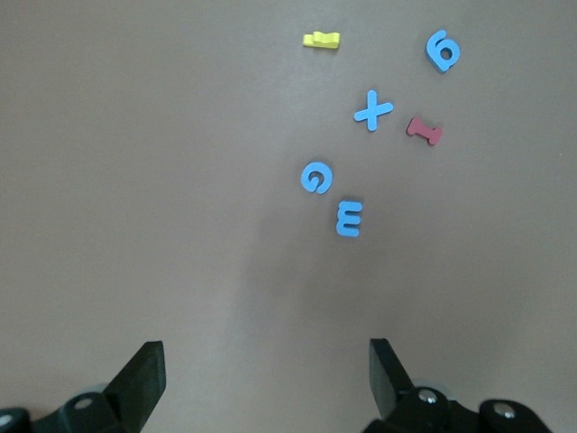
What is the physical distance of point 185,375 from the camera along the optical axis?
1.412 ft

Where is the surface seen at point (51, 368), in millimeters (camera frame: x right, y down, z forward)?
(-307, 193, 444)

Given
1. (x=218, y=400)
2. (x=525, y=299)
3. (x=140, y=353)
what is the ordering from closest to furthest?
(x=140, y=353) < (x=525, y=299) < (x=218, y=400)

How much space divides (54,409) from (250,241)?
14.18 inches

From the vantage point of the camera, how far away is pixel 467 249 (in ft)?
1.20

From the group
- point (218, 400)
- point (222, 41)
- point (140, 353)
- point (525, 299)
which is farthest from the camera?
point (218, 400)

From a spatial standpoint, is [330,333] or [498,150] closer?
[498,150]

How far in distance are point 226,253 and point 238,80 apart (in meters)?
0.18

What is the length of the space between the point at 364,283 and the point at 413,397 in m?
0.28

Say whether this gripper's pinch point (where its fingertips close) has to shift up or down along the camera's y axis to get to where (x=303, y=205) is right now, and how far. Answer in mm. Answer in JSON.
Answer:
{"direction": "up", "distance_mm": 73}

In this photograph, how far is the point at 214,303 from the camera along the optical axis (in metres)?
0.40

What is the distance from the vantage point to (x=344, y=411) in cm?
42.5

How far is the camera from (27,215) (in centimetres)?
39.6

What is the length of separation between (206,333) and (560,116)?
1.427ft

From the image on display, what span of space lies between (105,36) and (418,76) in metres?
0.31

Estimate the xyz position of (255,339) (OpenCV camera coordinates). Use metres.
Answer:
(-0.041, 0.144, 0.411)

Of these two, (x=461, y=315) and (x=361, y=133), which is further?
(x=461, y=315)

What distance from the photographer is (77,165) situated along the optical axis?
37.8 cm

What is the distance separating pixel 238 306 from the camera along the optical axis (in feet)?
1.32

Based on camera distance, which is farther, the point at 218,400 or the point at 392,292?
the point at 218,400

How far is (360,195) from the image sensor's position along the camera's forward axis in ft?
1.19

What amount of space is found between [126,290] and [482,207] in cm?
40.6

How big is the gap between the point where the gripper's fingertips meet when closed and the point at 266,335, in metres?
0.26

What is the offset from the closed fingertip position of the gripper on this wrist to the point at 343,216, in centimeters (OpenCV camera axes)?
(6.5, -6.1, 19.9)

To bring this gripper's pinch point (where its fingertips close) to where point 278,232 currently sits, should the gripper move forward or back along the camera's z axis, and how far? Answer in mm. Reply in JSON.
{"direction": "forward", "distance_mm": 215}

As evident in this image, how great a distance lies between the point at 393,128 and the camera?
1.133 ft

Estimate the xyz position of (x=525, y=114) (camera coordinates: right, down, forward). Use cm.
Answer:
(22.5, -10.0, 33.2)
